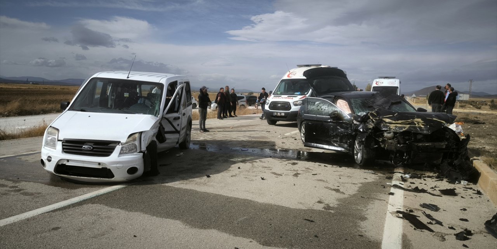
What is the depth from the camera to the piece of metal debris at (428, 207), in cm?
516.4
